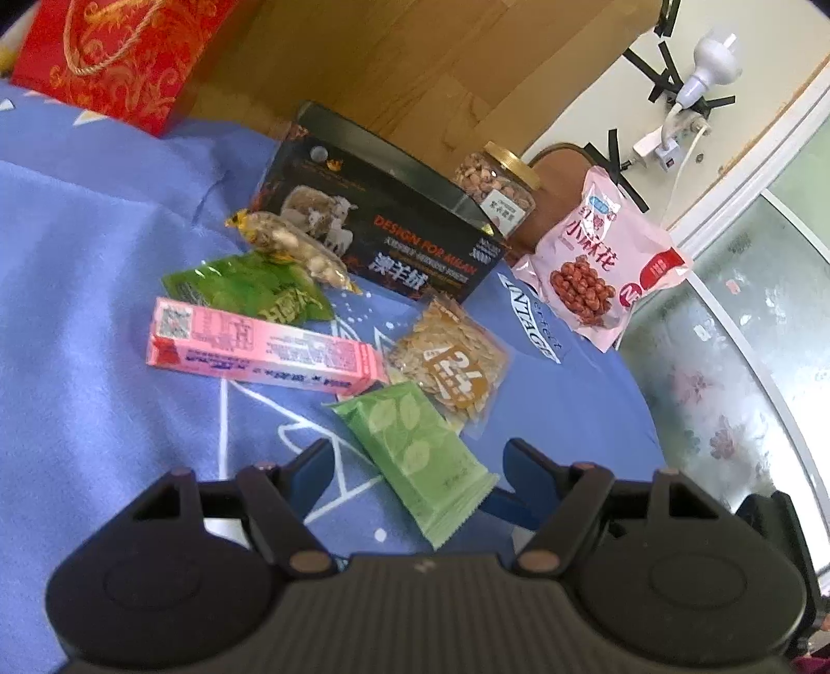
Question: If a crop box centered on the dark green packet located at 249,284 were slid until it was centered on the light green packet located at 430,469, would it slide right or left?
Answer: right

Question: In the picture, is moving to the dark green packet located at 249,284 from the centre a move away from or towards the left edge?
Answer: towards

